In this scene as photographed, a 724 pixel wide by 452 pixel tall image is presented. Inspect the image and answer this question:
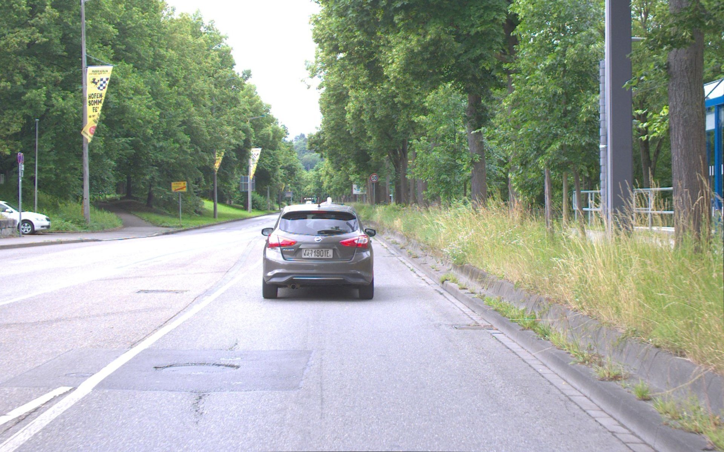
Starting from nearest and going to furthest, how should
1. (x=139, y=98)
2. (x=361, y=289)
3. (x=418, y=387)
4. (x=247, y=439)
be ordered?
(x=247, y=439)
(x=418, y=387)
(x=361, y=289)
(x=139, y=98)

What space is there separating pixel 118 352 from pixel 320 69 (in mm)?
53221

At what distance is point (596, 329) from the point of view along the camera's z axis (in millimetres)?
12693

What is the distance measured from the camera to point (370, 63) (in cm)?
4111

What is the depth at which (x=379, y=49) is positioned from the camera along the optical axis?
41.1 metres

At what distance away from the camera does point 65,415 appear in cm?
916

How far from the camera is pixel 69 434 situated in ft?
27.5

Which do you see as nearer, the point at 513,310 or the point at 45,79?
the point at 513,310

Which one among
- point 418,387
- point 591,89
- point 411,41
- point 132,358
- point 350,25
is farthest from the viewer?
point 411,41

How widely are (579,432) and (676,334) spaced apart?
150 cm

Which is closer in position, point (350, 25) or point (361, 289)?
point (361, 289)

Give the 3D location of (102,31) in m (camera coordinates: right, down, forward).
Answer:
(-12.81, -9.41, 64.34)

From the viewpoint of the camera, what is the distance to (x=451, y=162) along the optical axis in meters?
48.3

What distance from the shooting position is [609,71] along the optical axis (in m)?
25.4

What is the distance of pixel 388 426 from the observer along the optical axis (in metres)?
8.92

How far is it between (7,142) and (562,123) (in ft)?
131

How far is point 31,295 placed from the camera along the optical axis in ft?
67.5

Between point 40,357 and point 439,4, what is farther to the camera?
point 439,4

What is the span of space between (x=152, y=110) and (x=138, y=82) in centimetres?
159

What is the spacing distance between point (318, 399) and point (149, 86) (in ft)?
195

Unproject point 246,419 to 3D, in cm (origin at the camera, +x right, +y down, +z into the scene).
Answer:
(-80, 140, 919)

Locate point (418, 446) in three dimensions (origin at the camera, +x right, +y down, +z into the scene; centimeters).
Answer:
(37, 142, 818)

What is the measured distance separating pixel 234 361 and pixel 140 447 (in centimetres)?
439
